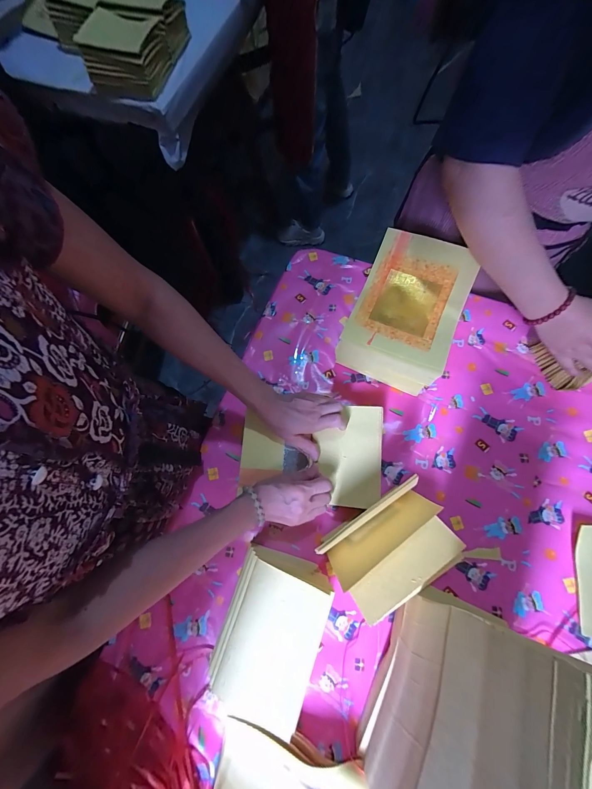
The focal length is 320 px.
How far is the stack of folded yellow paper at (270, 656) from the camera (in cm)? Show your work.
Endpoints: (293, 556), (245, 722)
Physical size: about 24.9 cm
Size in pixels = sqrt((293 - 245)^2 + (722 - 556)^2) = 173 px
Depth = focal length * physical size / size in pixels = 320 * 24.9 / 173 = 46.1 cm
